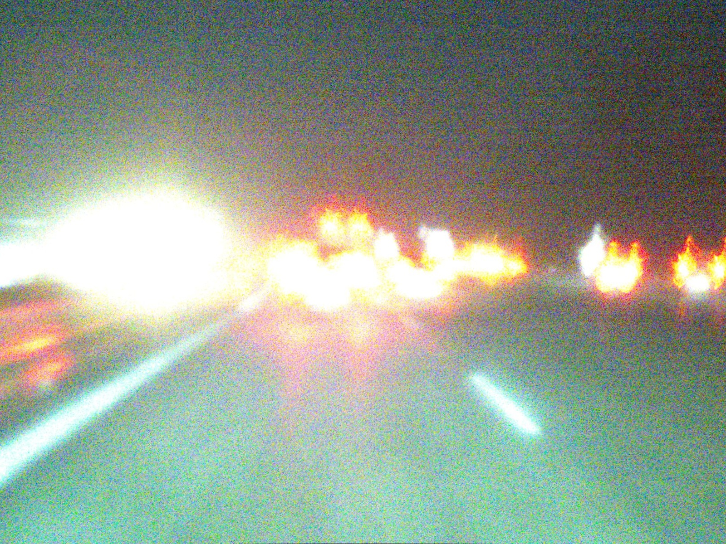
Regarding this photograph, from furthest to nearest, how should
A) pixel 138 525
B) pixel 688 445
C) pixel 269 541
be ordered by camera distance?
pixel 688 445, pixel 138 525, pixel 269 541

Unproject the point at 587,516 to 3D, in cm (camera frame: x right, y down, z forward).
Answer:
(130, 141, 903)

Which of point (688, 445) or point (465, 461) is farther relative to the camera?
point (688, 445)

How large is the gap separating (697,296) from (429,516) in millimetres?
55337

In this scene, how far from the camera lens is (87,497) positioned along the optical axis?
953 centimetres

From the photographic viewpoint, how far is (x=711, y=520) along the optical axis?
29.4ft

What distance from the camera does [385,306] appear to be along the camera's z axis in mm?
31421

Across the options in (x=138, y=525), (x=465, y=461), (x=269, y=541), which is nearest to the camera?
(x=269, y=541)

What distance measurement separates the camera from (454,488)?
9738 mm

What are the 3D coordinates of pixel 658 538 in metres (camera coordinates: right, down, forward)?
(1.58, 1.42, 8.34)

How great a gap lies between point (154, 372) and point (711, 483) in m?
10.9

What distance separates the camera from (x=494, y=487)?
10088 mm

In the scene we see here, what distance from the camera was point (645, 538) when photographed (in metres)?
8.32

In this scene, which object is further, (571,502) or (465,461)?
(465,461)

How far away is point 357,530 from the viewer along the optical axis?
28.2 ft

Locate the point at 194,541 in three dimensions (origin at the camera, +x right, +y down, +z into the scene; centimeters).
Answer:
(-88, 141, 814)

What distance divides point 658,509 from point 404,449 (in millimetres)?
3076

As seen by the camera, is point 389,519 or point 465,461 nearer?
point 389,519

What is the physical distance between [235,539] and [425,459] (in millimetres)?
2939

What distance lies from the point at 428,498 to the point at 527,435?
344cm

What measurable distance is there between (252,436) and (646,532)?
477cm

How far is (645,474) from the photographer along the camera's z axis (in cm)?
1086

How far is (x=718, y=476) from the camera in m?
10.7
